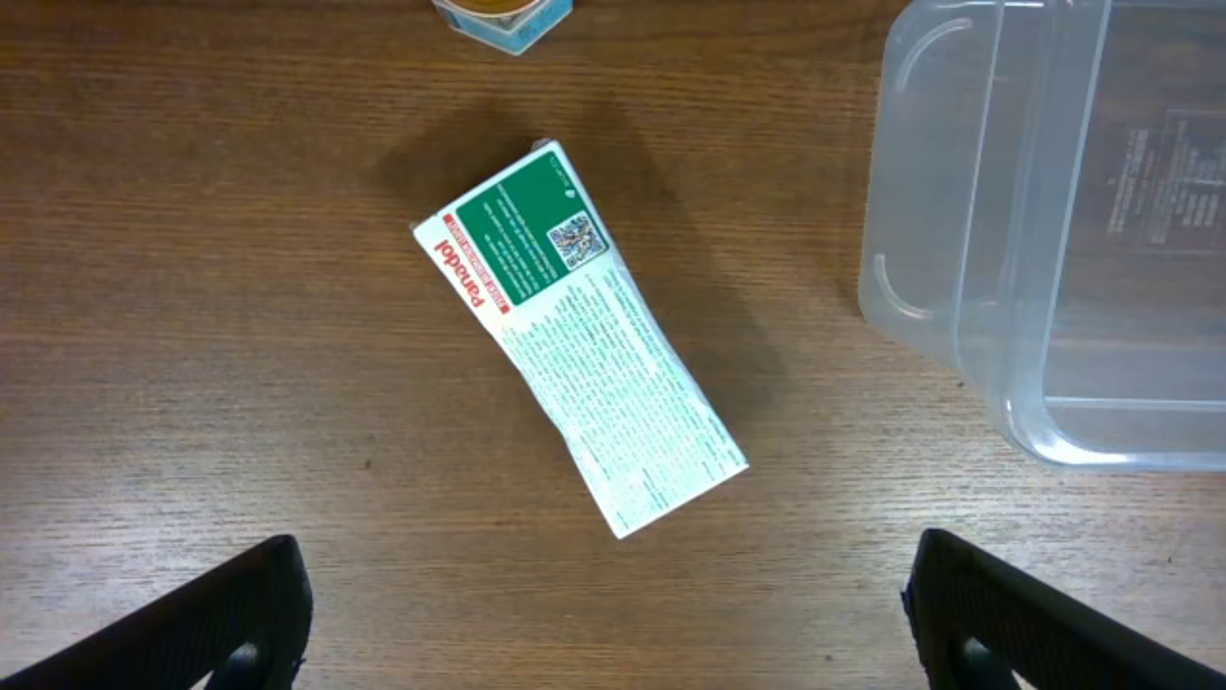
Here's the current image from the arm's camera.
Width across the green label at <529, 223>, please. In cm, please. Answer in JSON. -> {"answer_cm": 3.4}
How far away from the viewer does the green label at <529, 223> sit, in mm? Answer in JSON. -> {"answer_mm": 185}
